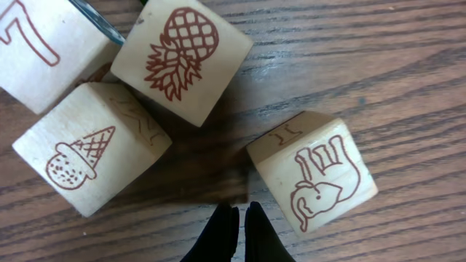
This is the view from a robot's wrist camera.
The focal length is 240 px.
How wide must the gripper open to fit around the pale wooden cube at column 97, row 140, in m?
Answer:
0.037m
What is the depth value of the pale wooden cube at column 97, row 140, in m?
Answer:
0.068m
